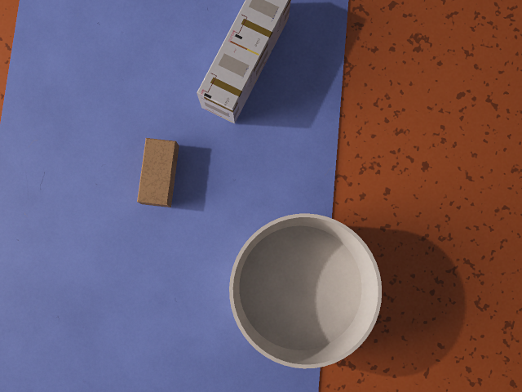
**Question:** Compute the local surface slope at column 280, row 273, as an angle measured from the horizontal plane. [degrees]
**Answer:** 0 degrees

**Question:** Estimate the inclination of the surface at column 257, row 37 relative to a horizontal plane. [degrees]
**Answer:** 0 degrees

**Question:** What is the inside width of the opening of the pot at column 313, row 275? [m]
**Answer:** 0.105 metres

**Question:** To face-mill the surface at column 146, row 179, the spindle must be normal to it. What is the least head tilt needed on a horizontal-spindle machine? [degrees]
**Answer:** 90 degrees

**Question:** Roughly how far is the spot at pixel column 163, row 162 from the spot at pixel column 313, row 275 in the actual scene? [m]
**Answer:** 0.150 metres

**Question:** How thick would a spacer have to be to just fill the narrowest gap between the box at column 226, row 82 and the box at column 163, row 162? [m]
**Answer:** 0.037 metres

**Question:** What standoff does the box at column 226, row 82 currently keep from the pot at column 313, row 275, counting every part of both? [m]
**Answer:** 0.090 metres

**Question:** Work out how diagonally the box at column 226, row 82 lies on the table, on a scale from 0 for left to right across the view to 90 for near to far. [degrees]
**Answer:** 64 degrees

